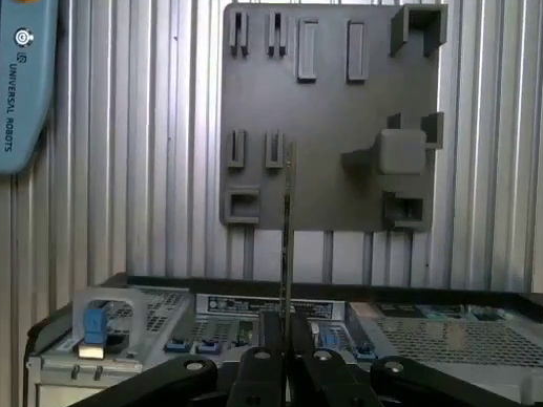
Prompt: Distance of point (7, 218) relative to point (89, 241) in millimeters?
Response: About 88 millimeters

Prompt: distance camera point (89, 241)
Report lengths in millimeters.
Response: About 405 millimeters

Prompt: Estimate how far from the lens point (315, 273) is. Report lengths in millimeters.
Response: About 416 millimeters

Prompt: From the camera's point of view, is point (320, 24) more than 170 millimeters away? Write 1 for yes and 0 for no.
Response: 1

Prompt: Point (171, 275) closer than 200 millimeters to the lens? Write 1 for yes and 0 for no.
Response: 0

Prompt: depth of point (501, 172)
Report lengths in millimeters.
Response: About 415 millimeters

